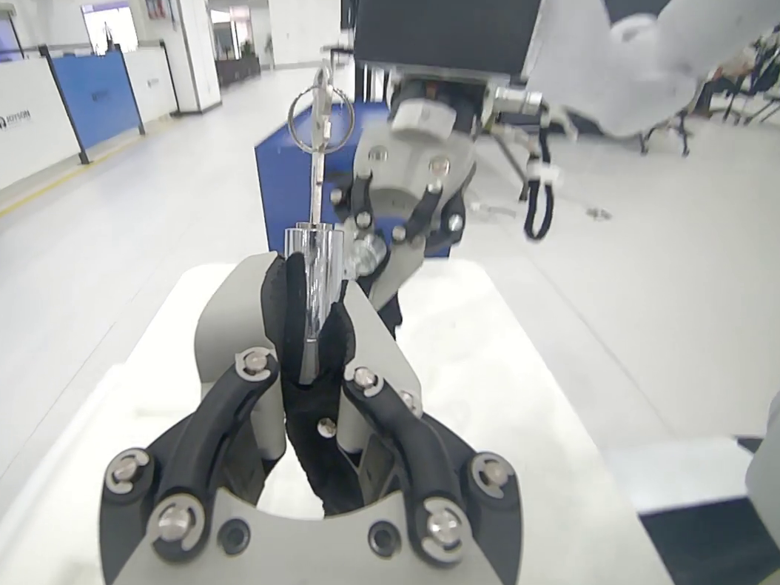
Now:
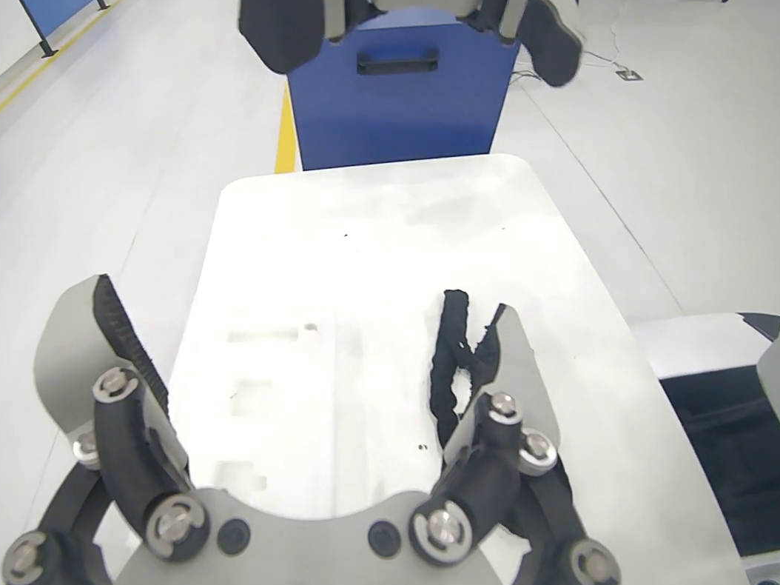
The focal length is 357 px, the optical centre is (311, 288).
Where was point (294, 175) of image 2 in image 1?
hidden
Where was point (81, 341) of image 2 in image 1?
moved
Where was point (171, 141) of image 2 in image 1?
[172, 243]
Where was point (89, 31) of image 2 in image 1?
[124, 150]
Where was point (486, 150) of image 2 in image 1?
[445, 254]
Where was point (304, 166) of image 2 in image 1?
hidden
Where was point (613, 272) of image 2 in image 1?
[600, 397]
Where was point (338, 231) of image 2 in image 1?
hidden
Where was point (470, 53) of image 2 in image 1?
hidden
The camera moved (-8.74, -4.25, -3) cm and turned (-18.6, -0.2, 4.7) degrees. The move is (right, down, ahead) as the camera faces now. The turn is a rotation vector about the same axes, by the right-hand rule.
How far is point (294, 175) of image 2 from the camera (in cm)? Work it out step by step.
Match in image 1: hidden, so can't triangulate
Depth by eye ≈ 71.9 cm
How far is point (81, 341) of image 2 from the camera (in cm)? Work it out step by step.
Match in image 1: it moved, so can't triangulate
Depth by eye ≈ 9.1 cm
